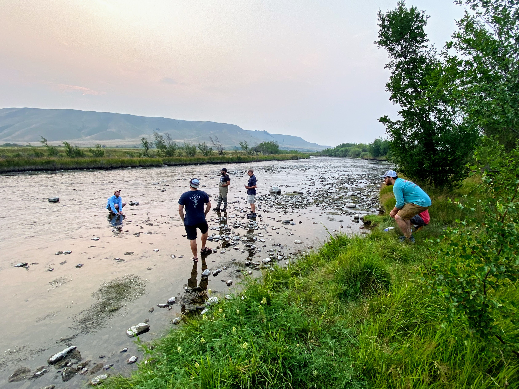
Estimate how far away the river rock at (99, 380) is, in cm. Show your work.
Edge pixels: (89, 383), (107, 376)
Real size: about 34.1 cm
Apparent size = sqrt((107 - 89)^2 + (383 - 376)^2) = 19 px
Focal length: about 220 px
Depth = focal length * real size / apparent size = 220 * 34.1 / 19 = 394.8 cm
